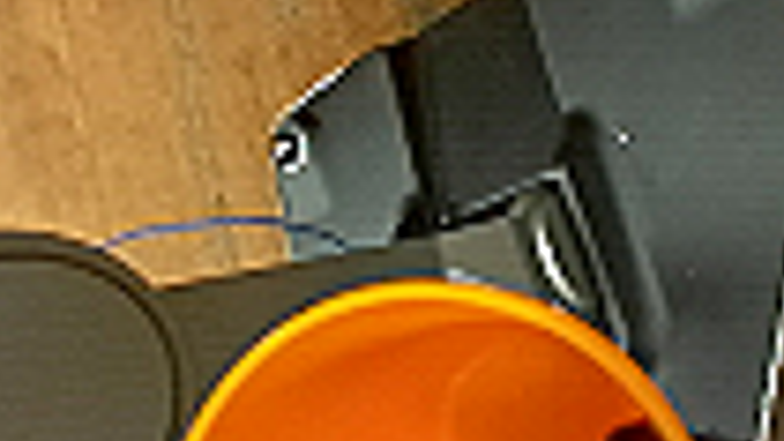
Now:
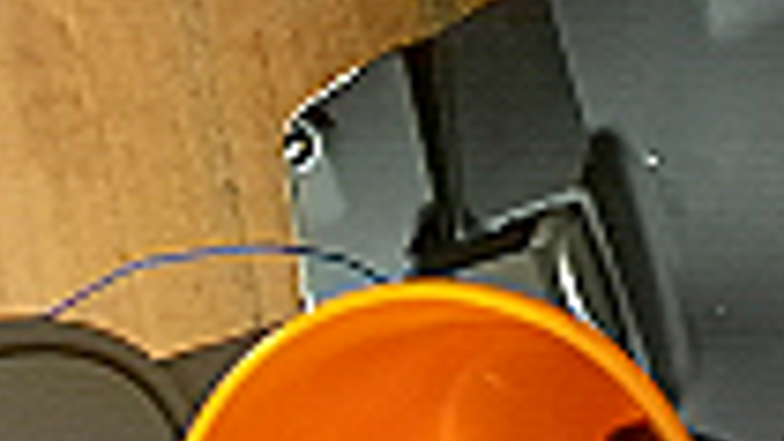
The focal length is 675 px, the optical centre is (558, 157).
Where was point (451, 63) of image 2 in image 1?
[431, 60]
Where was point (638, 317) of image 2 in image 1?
[615, 287]
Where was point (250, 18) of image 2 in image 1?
[238, 36]
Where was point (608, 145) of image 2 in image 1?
[581, 124]
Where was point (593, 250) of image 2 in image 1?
[571, 226]
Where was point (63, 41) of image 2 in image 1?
[54, 67]
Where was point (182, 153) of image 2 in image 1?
[173, 171]
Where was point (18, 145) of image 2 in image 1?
[9, 172]
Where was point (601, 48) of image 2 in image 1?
[572, 34]
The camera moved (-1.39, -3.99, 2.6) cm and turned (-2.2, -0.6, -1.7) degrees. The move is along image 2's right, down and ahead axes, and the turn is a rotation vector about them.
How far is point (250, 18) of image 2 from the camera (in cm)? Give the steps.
Same point in image 1: (238, 36)
Lens distortion: small
Corrected for the turn = (238, 36) rotated by (2.2, 0.6, 1.7) degrees = (248, 0)
Shift in y = 0 - 18 = -18 px
Pixels from centre = 0 - 157 = -157 px
Depth = (focal length * move down - pixels from centre * move ahead) / shift = (675 * (-3.99) - (-157) * 2.6) / (-18) = (-2693.25 - (-408.2)) / (-18) = -2285.05 / (-18) = 126.9 cm
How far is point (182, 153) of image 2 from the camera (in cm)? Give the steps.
Same point in image 1: (173, 171)
Lens distortion: small
Corrected for the turn = (173, 171) rotated by (2.2, 0.6, 1.7) degrees = (182, 134)
Shift in y = 134 - 153 = -19 px
Pixels from centre = 134 - 157 = -23 px
Depth = (focal length * move down - pixels from centre * move ahead) / shift = (675 * (-3.99) - (-23) * 2.6) / (-19) = (-2693.25 - (-59.8)) / (-19) = -2633.45 / (-19) = 138.6 cm
